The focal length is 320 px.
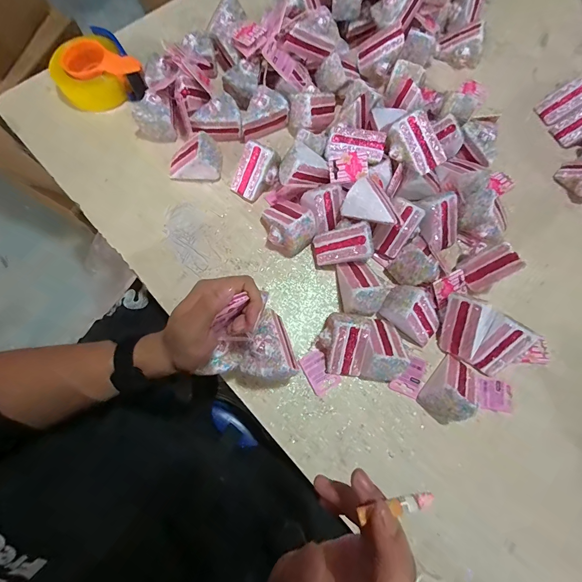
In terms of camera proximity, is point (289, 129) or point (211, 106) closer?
point (211, 106)

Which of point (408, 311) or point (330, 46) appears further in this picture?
point (330, 46)

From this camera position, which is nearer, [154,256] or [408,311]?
[408,311]

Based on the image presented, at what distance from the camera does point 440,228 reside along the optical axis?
0.530 meters

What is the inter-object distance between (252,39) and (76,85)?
0.325 meters

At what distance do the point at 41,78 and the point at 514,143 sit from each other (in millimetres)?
930

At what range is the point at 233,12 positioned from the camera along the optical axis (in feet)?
1.906

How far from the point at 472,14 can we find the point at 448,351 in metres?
0.685

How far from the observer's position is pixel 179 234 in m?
0.529

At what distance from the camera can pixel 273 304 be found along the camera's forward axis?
51.5 cm

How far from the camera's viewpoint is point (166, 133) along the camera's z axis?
556mm

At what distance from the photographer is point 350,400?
0.482 meters

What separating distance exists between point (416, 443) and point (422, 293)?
222 millimetres

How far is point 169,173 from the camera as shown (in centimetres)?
54.5

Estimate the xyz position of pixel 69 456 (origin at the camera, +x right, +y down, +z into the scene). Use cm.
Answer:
(-24.6, 18.3, 35.2)

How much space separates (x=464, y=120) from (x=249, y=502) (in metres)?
0.703

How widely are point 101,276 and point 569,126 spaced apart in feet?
3.641

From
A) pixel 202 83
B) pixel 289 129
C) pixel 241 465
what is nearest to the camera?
pixel 241 465

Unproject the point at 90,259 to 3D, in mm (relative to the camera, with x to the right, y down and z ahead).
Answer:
(-570, -89, 888)

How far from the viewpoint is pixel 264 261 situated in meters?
0.528

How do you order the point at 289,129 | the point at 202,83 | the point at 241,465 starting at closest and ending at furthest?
1. the point at 241,465
2. the point at 202,83
3. the point at 289,129

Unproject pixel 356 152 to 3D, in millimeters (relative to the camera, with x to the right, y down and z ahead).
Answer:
(103, -218, 499)

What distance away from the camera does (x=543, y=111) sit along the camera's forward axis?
641 mm
